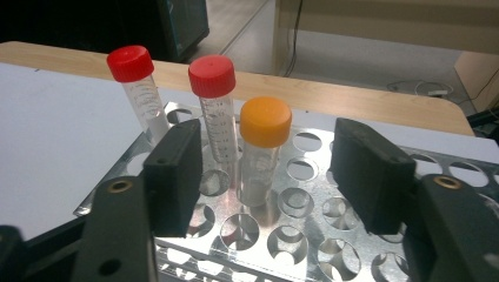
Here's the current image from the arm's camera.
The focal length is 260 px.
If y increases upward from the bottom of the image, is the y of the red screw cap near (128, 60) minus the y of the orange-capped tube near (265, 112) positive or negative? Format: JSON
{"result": "positive"}
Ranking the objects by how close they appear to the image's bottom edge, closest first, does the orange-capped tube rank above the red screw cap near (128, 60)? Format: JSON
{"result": "yes"}
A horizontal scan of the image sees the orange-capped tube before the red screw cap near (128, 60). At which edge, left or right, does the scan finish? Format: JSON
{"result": "left"}
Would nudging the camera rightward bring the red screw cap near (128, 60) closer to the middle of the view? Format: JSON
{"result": "no"}
